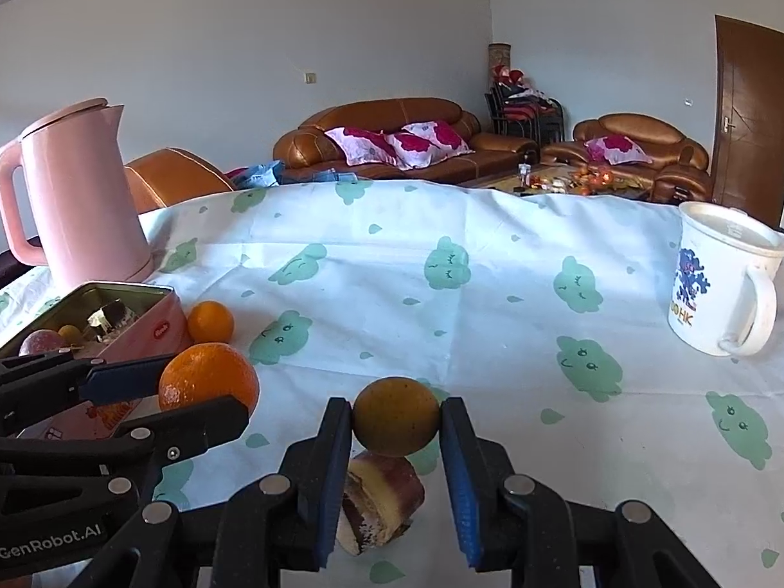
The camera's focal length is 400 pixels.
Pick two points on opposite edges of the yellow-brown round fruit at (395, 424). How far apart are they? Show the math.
True size ≈ 2.5 cm
Endpoints: (395, 457), (397, 377)
Size in the image = √((397 - 395)² + (457 - 377)²) = 80 px
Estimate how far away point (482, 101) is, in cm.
397.9
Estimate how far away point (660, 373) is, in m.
0.220
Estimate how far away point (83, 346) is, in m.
0.284
